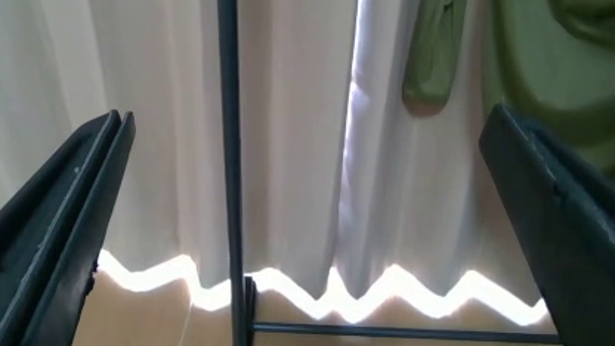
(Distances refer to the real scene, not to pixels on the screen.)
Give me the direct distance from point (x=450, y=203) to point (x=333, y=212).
About 219 millimeters apart.
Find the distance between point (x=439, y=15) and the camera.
Looks like 704 millimeters.
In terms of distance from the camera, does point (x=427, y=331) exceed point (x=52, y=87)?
yes
